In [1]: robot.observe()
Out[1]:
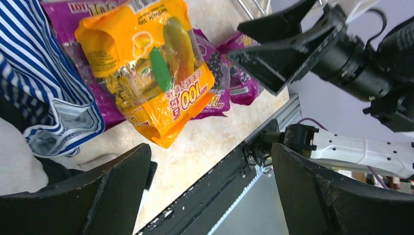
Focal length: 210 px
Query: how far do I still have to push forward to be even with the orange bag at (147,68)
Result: Roughly 121 mm.
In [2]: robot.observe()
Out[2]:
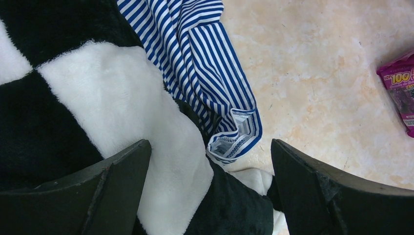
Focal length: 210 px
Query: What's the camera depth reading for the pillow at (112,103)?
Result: Roughly 141 mm.
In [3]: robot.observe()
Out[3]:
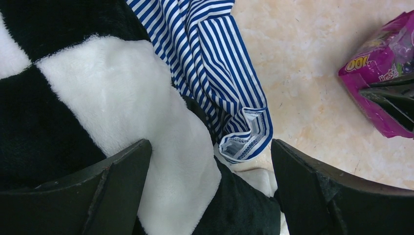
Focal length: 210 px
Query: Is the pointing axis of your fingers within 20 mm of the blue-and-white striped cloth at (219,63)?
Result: Nope.
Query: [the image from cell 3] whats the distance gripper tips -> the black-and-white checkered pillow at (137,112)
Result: Roughly 54 mm.
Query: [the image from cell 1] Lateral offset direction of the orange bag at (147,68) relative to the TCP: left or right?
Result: Left.
